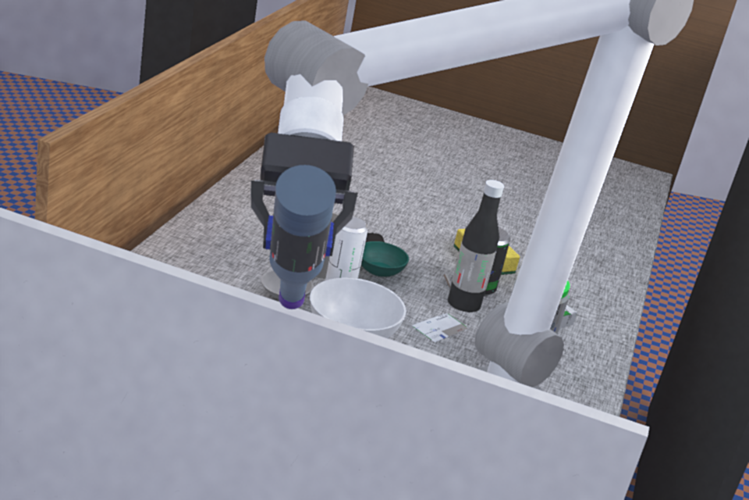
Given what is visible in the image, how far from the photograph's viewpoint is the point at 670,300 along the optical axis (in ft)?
11.39

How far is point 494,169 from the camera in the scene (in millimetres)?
2434

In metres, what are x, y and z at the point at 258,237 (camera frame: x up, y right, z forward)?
(0.023, -0.210, 1.959)

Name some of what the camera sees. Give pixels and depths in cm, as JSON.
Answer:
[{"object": "bottle", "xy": [300, 230], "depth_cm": 108.6}, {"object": "can", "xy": [348, 251], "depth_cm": 177.3}]

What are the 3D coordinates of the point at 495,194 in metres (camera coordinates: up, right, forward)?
(0.091, 0.198, 1.770)

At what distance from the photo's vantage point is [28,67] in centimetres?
411.8

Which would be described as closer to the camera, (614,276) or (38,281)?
(38,281)

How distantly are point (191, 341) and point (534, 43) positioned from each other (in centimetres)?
56.8

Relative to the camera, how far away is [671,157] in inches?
102.12

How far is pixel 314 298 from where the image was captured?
5.640 feet

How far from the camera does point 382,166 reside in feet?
7.67

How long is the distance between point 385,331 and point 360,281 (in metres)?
0.14

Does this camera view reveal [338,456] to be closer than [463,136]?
Yes

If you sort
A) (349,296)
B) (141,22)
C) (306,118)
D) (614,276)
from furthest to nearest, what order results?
(141,22) → (614,276) → (349,296) → (306,118)

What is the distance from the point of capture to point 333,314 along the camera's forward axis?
175.5 centimetres

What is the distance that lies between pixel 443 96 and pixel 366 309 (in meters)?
1.07

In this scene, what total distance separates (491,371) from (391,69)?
515 millimetres

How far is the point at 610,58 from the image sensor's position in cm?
137.7
